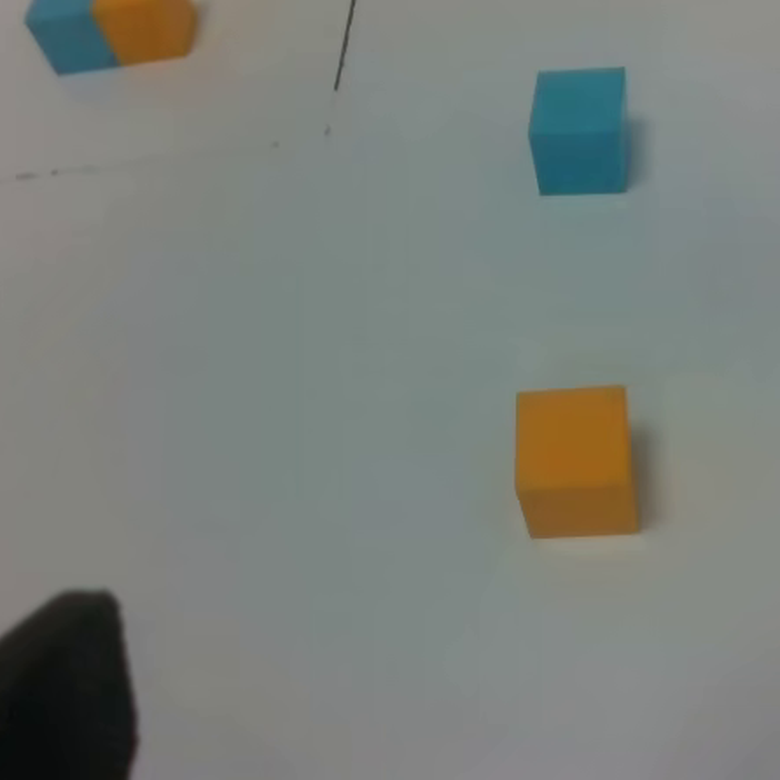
<question>Still short of the blue cube @ <581, 132> after the jaws advance 820 mm straight ahead?</question>
<answer>No</answer>
<question>Report the distance the orange cube @ <578, 459> lies ahead of the fingertips along the gripper's heading. Report lengths in mm. Leave out the unit.</question>
<answer>223</answer>
<question>Lateral offset direction of the orange cube @ <578, 459> relative to the TCP: left or right?</question>
<answer>right</answer>
<question>Which way must you shift to be aligned with the blue cube @ <581, 132>: left or right?</question>
<answer>right</answer>
